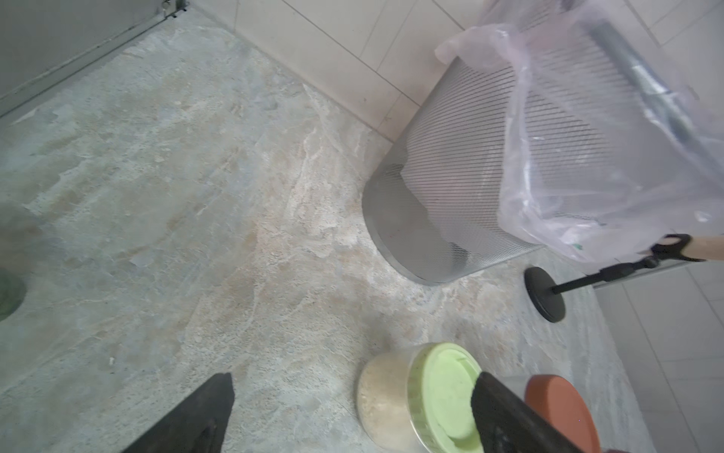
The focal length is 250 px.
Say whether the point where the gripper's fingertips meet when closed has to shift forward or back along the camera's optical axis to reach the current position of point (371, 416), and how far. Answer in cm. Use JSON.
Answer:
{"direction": "forward", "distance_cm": 13.8}

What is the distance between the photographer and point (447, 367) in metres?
0.213

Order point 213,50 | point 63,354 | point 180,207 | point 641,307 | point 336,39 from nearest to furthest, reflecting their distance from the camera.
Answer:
point 63,354 < point 180,207 < point 213,50 < point 336,39 < point 641,307

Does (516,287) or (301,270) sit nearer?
(301,270)

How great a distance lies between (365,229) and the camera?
37.6 cm

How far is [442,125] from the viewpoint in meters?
0.258

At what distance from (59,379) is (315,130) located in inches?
14.99

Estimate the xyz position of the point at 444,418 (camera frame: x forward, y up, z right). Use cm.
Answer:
(19.3, -12.9, 7.1)

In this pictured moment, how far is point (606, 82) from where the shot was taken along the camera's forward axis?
14.8cm

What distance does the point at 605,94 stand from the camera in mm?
151

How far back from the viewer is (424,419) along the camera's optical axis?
7.15 inches

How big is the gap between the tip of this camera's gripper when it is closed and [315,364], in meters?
0.185

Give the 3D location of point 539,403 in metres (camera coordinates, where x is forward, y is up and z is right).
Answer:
(0.251, -0.154, 0.188)

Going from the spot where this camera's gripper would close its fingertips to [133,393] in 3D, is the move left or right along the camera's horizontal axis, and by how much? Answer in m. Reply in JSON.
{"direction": "left", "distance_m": 0.164}

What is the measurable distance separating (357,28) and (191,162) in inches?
13.40

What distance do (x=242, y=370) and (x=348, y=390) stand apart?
0.109 meters

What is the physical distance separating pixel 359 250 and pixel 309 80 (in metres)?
0.340

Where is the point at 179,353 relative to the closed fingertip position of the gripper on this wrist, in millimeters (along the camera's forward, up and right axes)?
(117, -40, -145)

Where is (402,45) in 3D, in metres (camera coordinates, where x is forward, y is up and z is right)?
(0.428, 0.304, 0.087)

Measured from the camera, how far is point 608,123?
15.7 centimetres

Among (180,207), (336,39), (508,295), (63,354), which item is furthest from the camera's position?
(508,295)

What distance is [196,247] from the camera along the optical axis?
253 mm

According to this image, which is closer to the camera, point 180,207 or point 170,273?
point 170,273

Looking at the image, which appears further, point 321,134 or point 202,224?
point 321,134

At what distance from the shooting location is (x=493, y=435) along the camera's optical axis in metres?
0.081

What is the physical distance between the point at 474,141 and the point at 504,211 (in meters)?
0.066

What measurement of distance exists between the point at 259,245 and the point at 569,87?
0.290m
